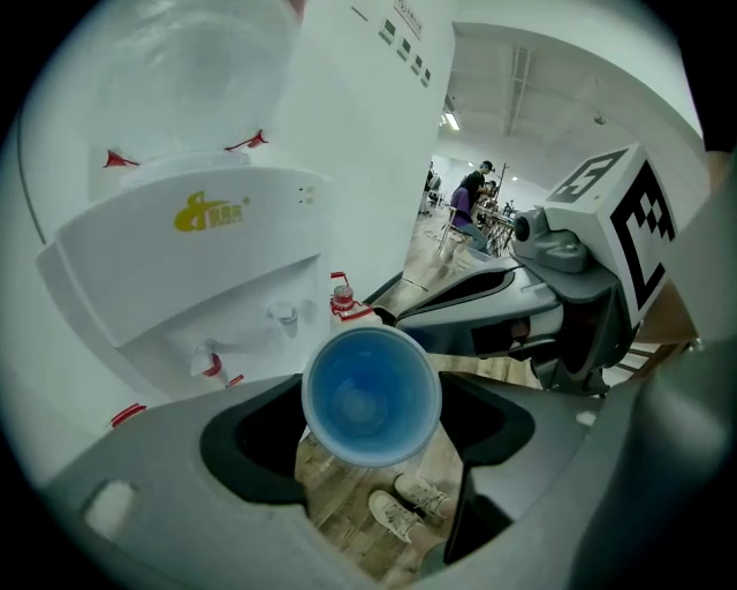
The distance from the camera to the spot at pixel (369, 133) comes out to 50.4 cm.
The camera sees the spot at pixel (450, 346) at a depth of 10.2 cm.
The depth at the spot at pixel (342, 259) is 75.6 cm.
